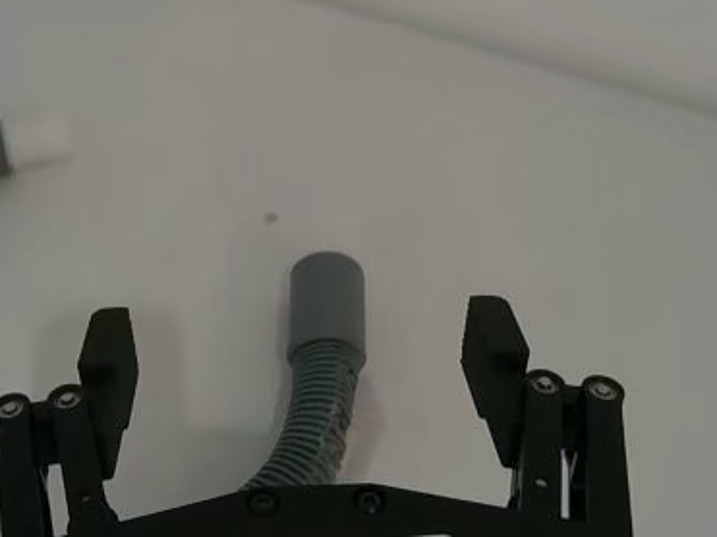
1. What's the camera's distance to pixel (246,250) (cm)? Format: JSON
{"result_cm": 32.0}
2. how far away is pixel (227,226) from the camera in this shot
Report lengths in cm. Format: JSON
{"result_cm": 32.7}
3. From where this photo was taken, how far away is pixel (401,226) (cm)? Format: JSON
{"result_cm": 34.5}
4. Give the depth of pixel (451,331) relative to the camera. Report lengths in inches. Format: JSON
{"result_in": 12.3}
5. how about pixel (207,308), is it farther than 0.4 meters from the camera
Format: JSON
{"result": false}
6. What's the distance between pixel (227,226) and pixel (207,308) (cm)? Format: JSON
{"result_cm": 4.4}
